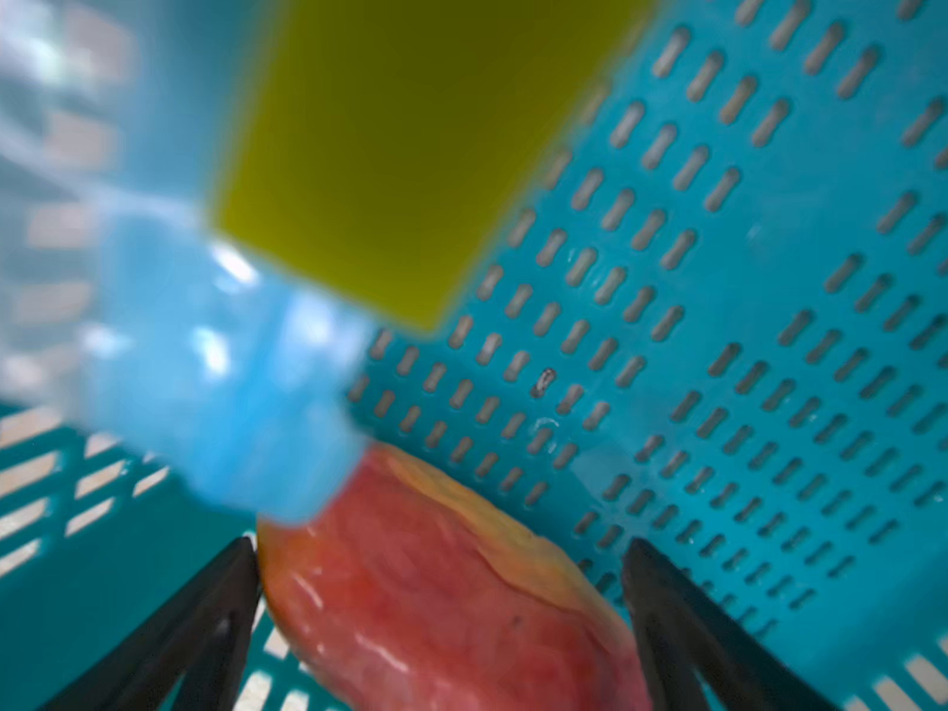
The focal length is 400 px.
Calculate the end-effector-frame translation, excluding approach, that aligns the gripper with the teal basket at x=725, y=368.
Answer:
Right by 0.073 m and up by 0.035 m
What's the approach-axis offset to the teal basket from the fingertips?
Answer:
0.029 m
